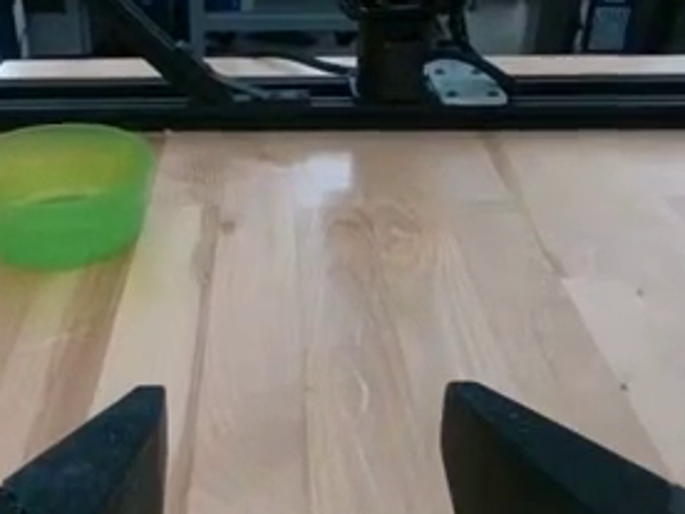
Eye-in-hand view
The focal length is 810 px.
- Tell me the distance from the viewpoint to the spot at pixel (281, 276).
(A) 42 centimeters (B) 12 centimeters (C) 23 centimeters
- (A) 42 centimeters
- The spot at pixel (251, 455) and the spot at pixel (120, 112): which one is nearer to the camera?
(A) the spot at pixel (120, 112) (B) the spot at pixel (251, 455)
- (B) the spot at pixel (251, 455)
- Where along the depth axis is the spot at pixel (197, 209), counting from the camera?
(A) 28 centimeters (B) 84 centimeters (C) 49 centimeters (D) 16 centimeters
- (C) 49 centimeters
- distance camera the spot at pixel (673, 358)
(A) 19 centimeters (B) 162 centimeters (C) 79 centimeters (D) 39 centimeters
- (D) 39 centimeters
